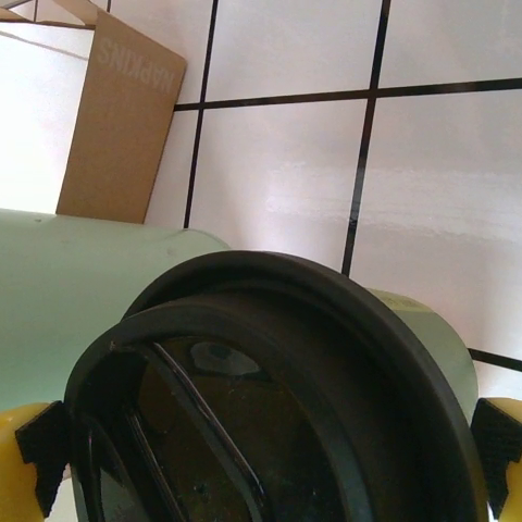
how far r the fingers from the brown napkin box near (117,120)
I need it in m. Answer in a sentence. Measured from the fingertips, the brown napkin box near (117,120) is 0.187 meters away.
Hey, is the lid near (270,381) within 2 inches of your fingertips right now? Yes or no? Yes.
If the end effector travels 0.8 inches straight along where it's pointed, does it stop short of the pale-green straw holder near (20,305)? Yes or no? Yes.
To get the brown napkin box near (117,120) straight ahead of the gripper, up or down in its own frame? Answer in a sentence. For pointing at the brown napkin box near (117,120), the required vertical shift in the end effector's frame is up.
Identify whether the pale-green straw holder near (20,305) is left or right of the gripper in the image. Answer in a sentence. With the gripper as reference, the pale-green straw holder near (20,305) sits to the left.
